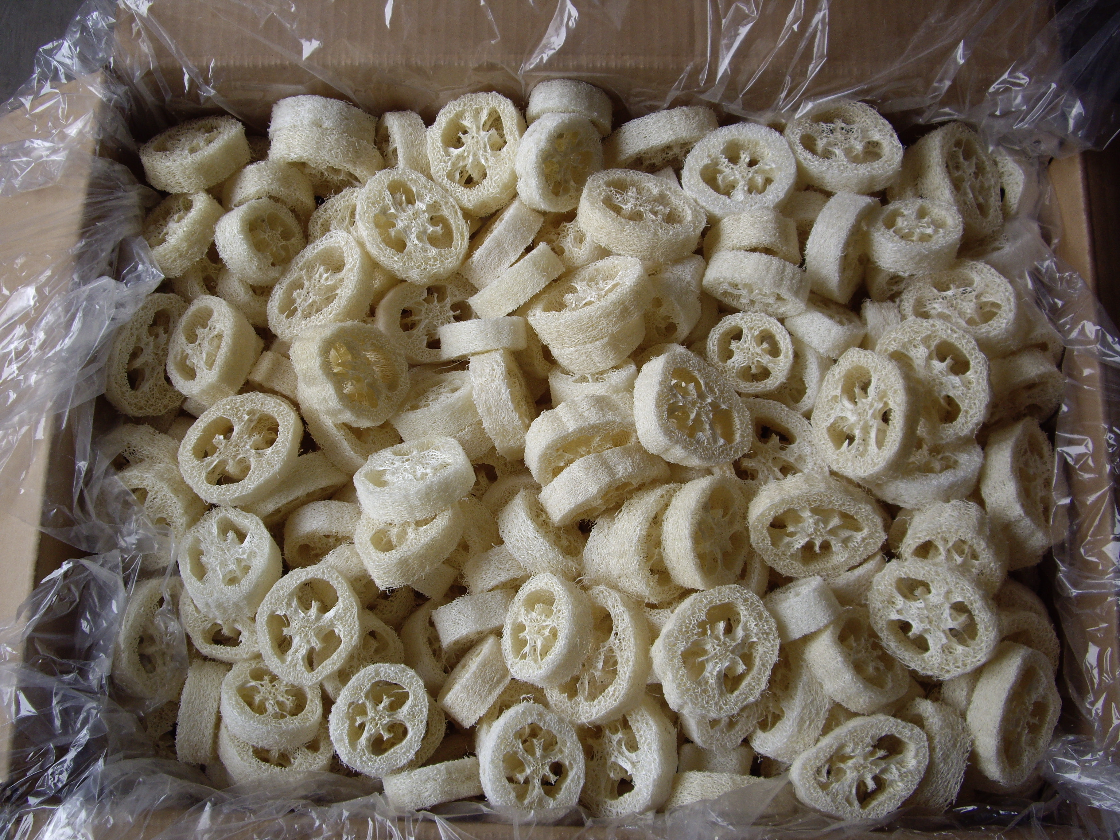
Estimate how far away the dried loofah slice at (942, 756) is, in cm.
66.4
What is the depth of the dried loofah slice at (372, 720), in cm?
66.7
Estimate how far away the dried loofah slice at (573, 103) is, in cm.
72.0
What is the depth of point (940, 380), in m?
0.685
